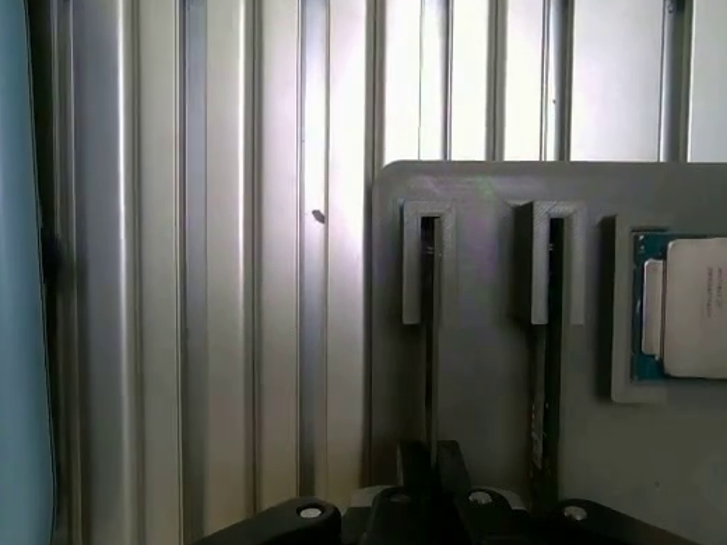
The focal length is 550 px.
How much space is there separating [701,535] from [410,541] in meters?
0.142

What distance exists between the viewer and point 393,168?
179mm

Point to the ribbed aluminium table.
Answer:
(220, 257)

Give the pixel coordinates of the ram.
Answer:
(428, 326)

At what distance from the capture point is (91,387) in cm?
18.8

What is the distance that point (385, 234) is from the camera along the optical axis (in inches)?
7.08

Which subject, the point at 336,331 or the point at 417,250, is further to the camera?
the point at 336,331

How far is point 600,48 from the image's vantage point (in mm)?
180

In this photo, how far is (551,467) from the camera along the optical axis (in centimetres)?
16.1

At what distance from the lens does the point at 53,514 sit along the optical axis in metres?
0.159

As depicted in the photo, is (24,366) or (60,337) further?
(60,337)

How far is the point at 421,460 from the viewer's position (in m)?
0.135

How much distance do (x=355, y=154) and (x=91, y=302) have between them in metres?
0.102

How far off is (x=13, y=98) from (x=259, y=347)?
3.91 inches

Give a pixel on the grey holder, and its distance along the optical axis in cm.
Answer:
[497, 408], 17.7 cm

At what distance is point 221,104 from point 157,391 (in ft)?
0.326

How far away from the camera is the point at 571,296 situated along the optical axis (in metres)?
0.153

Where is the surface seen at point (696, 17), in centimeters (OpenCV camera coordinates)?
(11.0, -8.4, 17.8)

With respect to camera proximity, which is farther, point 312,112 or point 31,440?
point 312,112

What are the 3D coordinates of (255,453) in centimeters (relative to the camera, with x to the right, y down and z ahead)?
(-3.7, 6.3, 18.9)
